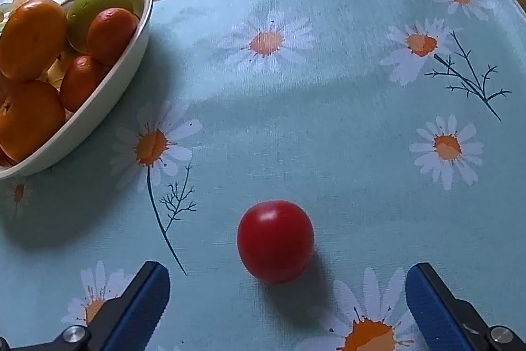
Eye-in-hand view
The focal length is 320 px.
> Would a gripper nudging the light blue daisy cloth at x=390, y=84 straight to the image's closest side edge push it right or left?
Right
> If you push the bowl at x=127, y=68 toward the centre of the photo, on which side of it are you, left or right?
Left
